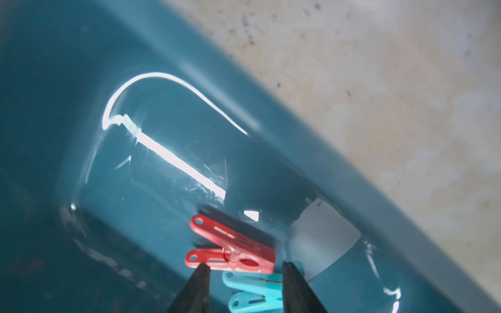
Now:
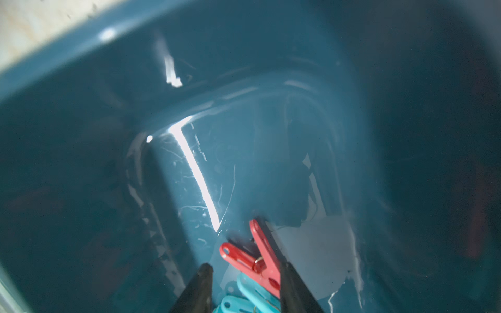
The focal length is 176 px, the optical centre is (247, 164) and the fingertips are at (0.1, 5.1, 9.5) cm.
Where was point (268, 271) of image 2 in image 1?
[239, 253]
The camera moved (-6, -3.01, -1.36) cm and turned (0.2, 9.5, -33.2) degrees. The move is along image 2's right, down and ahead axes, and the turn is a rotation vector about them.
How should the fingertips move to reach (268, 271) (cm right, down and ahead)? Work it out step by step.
Same point in image 1: (239, 253)
Lens distortion: small
Corrected for the turn = (239, 253) rotated by (-0.2, -9.5, 33.2) degrees = (160, 230)
Shift in x = 160 - 268 = -108 px
Pixels from centre = 160 - 247 = -87 px
Depth = (focal length · move right - pixels from centre · move ahead) / shift = (176 · (-6) - (-87) · (-1.36)) / (-108) = (-1056 - 118.32) / (-108) = -1174.32 / (-108) = 10.9 cm
Right of the camera ≈ 1.3 cm
Down from the camera ≈ 6.2 cm
Offset = (right, down, depth) - fingertips = (1.3, 6.2, 10.9) - (0.1, 5.1, 9.5) = (1.2, 1.1, 1.4) cm
Between the fingers? maybe
